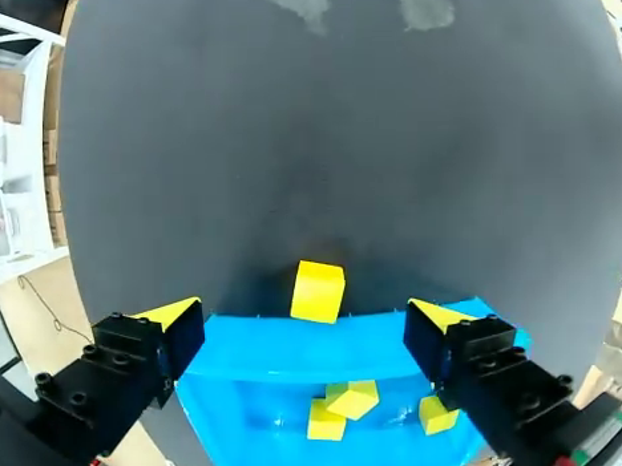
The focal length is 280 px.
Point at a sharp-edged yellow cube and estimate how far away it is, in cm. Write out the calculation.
Position in the image: (320, 282)
Edge pixels: (313, 321), (323, 264)
Apparent size = sqrt((323 - 313)**2 + (321 - 264)**2) = 58 px
True size ~ 3.8 cm
Distance = focal length * true size / apparent size = 280 * 3.8 / 58 = 18.3 cm
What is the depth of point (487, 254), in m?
0.183
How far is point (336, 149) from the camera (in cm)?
18.3
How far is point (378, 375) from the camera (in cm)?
12.5
